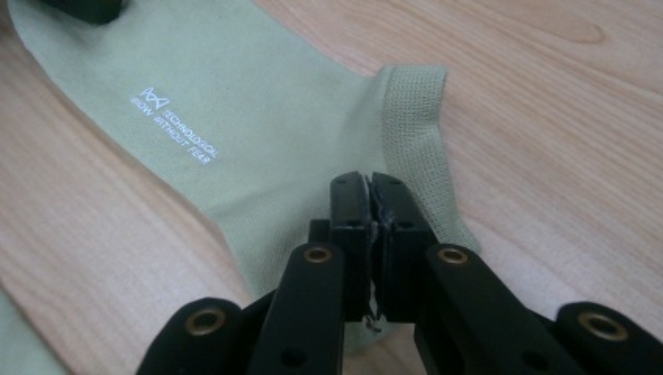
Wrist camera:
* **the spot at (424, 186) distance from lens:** 9.5 centimetres
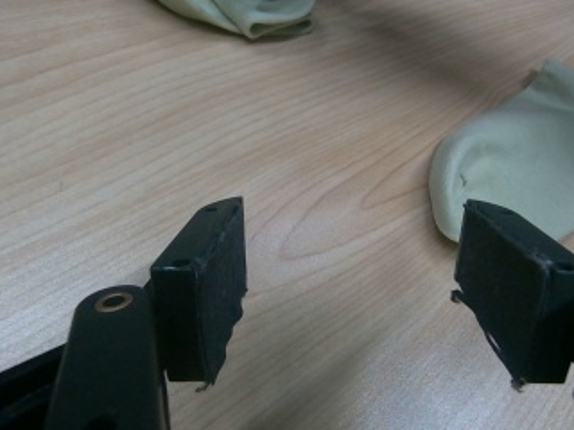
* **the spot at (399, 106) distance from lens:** 19.0 centimetres
